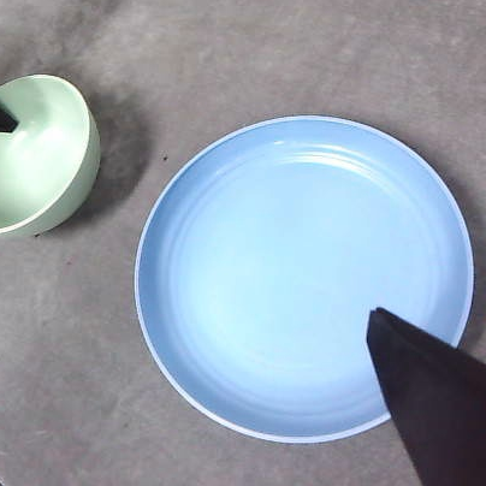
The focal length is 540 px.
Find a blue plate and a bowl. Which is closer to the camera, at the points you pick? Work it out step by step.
Blue plate: pixel (304, 223), depth ≈ 35.3 cm
Bowl: pixel (16, 183), depth ≈ 45.7 cm
Compare the depths: 35.3 < 45.7
Answer: blue plate
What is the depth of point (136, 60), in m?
0.47
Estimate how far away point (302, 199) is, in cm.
35.9
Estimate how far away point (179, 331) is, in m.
0.35
